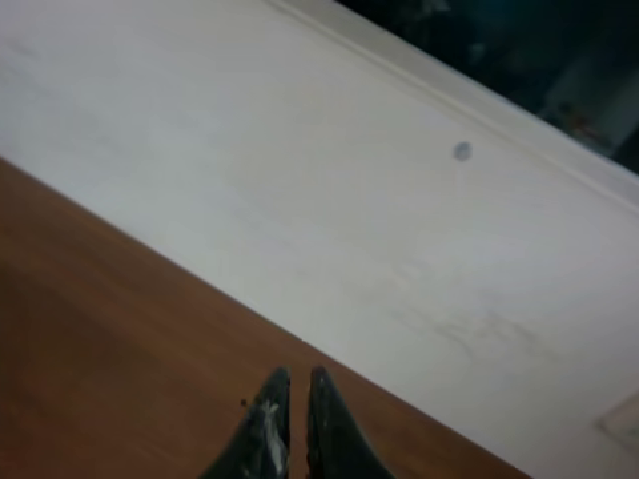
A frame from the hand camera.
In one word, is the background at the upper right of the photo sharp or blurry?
Blurry

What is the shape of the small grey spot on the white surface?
The small grey spot is roughly round.

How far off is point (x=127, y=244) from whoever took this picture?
598 mm

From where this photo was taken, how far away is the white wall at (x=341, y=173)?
502 mm

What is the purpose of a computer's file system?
A file system organises how data is stored, named and retrieved on a storage device.

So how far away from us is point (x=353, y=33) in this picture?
452 mm

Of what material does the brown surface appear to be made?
Wood or wood-effect material

